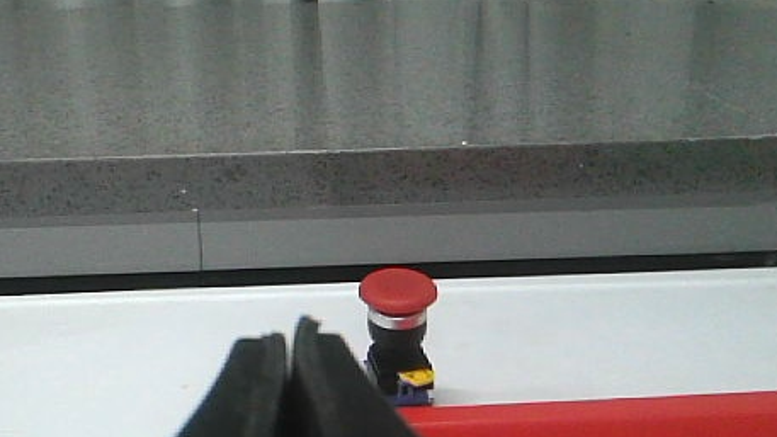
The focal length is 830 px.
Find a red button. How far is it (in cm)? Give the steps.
Pixel: (400, 293)
Edges: (359, 291), (436, 291)
Apparent size = 436 - 359 = 77 px
Real size ≈ 3.7 cm
Distance from the camera = focal length × real size / apparent size = 830 × 3.7 / 77 = 39.9 cm
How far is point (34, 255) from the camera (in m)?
0.58
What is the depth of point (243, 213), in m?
0.56
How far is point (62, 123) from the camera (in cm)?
62.3
